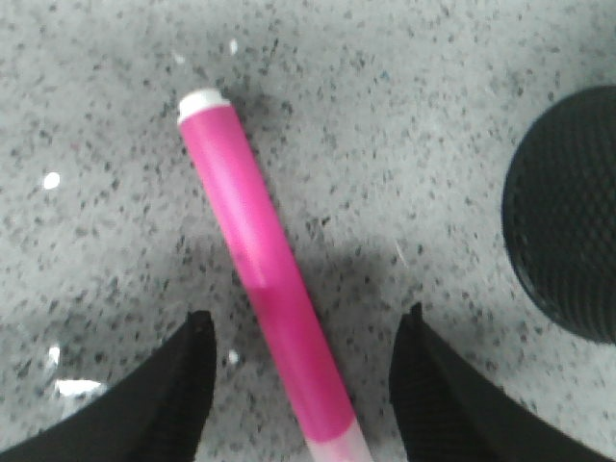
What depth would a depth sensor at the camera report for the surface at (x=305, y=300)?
12.9 centimeters.
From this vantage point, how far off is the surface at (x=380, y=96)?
14.4 centimeters.
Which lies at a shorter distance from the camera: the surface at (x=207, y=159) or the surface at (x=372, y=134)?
The surface at (x=207, y=159).
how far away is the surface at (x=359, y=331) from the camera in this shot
14.2 centimeters.
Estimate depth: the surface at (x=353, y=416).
13.2 centimeters.
